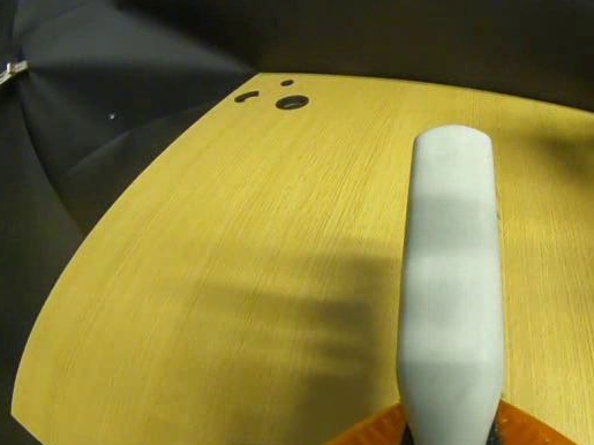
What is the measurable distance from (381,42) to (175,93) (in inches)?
16.93

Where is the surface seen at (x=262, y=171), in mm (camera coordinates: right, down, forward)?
(-46, -71, 459)

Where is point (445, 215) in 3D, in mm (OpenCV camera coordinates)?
(52, -3, 122)

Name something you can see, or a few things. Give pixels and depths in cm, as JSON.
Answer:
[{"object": "small broom", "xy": [450, 276], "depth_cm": 11.0}, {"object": "bench", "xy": [227, 298], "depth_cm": 32.8}]

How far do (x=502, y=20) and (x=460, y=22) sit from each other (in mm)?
66

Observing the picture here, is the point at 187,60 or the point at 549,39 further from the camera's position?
the point at 187,60

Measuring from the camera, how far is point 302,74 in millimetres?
679

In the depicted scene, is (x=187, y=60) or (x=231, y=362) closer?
(x=231, y=362)

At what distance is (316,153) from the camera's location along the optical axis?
1.533 feet

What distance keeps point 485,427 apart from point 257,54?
738 mm

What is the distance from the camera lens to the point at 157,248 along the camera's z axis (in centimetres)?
39.4

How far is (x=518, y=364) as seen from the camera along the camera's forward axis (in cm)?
22.1

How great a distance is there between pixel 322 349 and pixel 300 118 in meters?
0.40

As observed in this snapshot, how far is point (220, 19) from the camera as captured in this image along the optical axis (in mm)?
606

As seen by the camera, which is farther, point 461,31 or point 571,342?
point 461,31

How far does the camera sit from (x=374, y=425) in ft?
0.37

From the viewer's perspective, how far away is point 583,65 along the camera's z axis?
40.9cm

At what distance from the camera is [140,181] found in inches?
19.76
